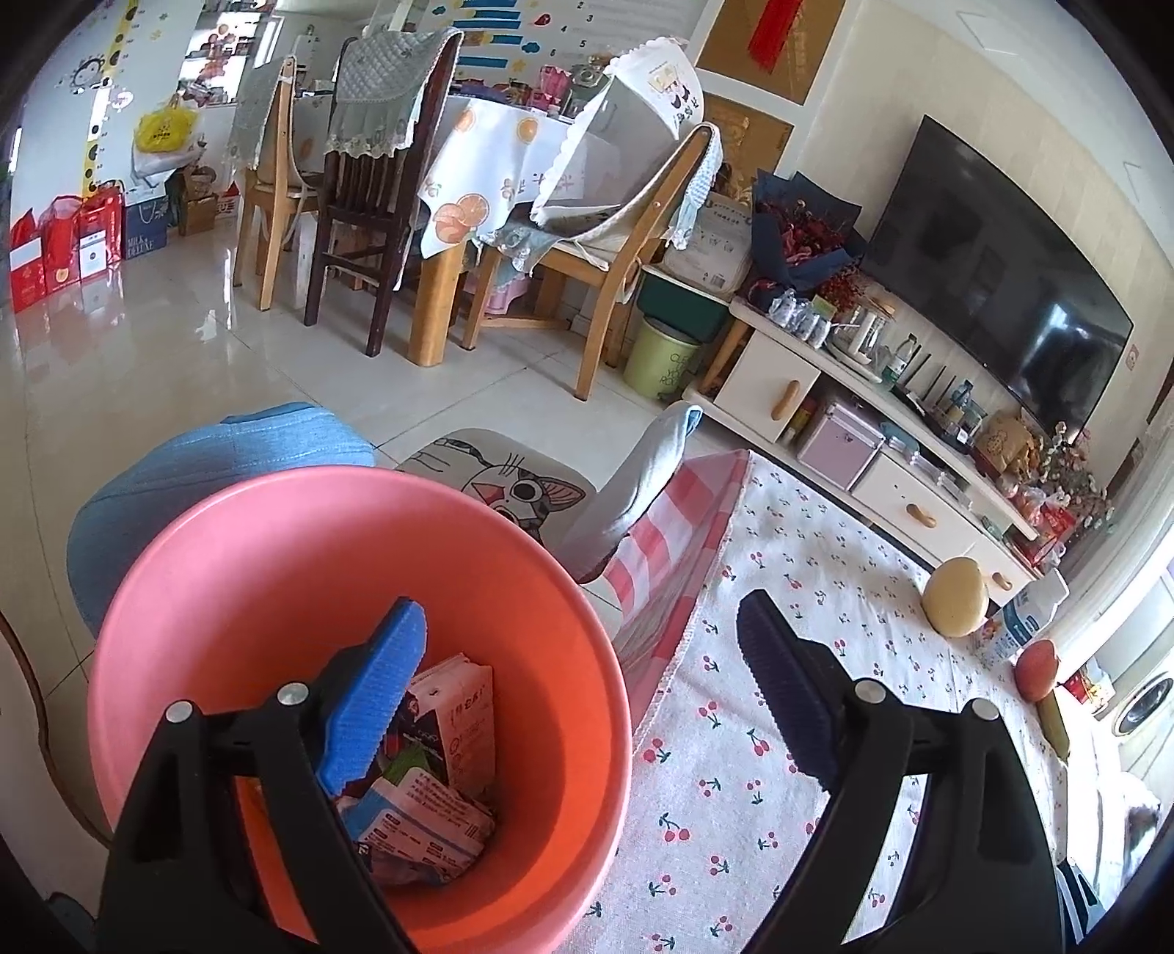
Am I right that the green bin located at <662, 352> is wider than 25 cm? Nope.
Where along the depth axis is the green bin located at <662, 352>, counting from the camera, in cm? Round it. Approximately 142 cm.
